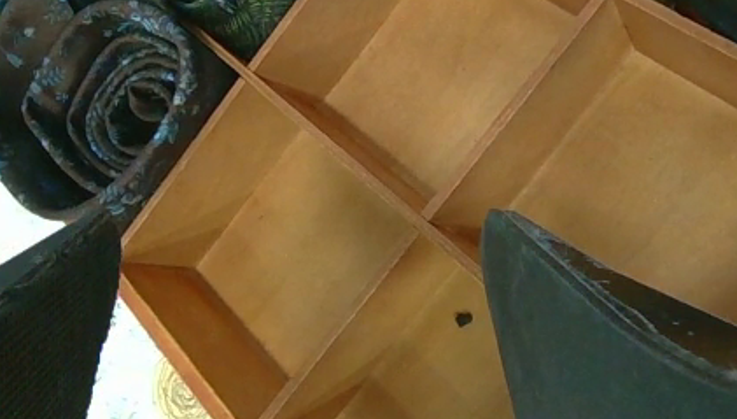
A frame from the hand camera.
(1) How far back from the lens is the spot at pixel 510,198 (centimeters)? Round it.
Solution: 25 centimeters.
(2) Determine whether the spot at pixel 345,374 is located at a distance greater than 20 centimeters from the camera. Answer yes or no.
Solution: Yes.
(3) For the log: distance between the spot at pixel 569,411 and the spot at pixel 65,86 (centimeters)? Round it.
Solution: They're about 25 centimeters apart.
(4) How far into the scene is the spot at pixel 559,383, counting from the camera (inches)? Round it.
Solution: I'd estimate 4 inches.
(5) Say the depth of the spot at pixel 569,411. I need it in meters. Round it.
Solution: 0.11 meters, roughly.
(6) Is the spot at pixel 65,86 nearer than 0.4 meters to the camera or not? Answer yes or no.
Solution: Yes.
